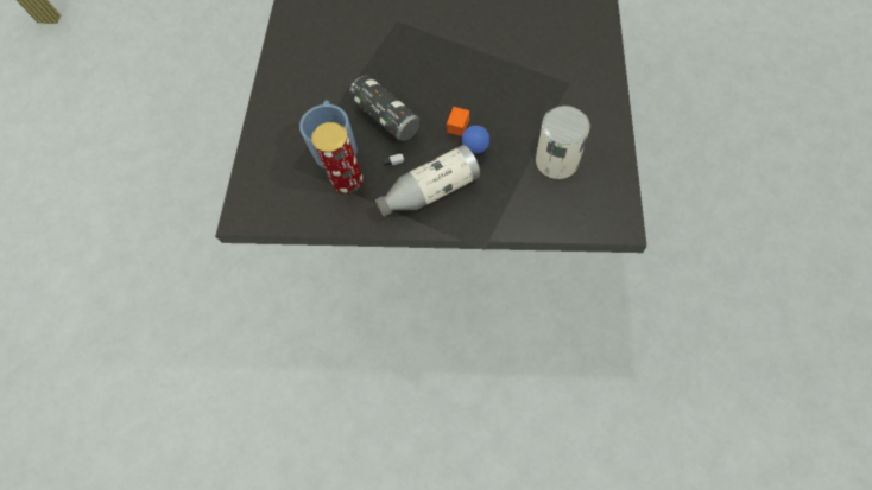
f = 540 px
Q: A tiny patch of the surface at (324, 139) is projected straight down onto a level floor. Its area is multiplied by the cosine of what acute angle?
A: approx. 1 deg
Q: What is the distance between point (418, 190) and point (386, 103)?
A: approx. 18 centimeters
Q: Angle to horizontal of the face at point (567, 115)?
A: approx. 0 deg
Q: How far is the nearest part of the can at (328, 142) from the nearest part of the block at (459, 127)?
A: approx. 17 centimeters
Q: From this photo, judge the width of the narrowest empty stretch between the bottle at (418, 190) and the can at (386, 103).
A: approx. 8 centimeters
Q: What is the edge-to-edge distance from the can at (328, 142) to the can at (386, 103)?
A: approx. 8 centimeters
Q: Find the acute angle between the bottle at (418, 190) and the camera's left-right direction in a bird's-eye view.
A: approx. 29 deg
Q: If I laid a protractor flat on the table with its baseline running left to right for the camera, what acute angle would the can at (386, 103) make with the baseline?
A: approx. 46 deg
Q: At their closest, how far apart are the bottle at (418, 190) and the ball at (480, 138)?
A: approx. 1 centimeter
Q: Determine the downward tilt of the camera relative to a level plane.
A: approx. 65 deg
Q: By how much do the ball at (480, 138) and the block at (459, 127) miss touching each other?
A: approx. 1 centimeter
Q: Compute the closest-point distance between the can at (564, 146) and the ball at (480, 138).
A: approx. 8 centimeters
